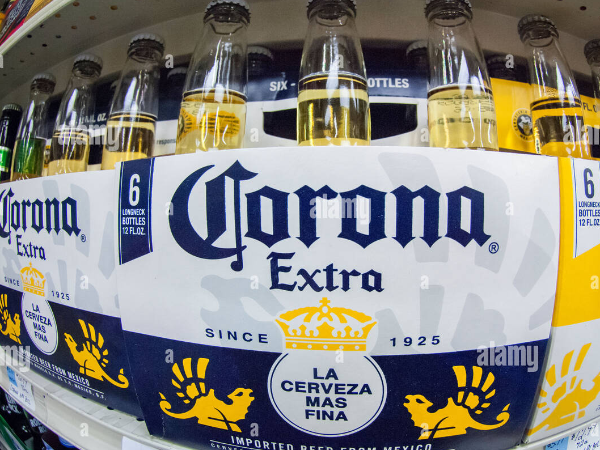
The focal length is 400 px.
depth check: the corona extra six-pack carton at [339, 297] beyond the clear glass beer bottle at [457, 77]? Answer yes or no.

no

Is the surface at [258, 21] nearer to the camera than the surface at [210, 174], or the other way round?

surface at [210, 174]

Compute the depth of the surface at [290, 344] in camera coordinates. [mm] Just the number.

204

At what distance from the camera does the surface at [133, 226] appear? [mm] Just the number.

221

